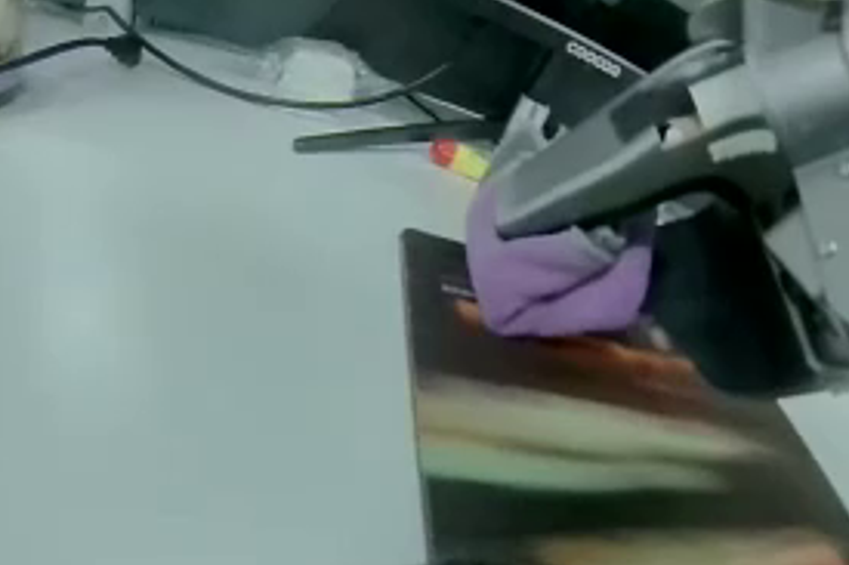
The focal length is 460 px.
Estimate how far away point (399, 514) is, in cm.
12.1
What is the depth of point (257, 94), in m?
0.28
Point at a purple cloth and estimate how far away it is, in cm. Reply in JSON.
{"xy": [560, 285], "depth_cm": 17.7}
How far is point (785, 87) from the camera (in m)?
0.09
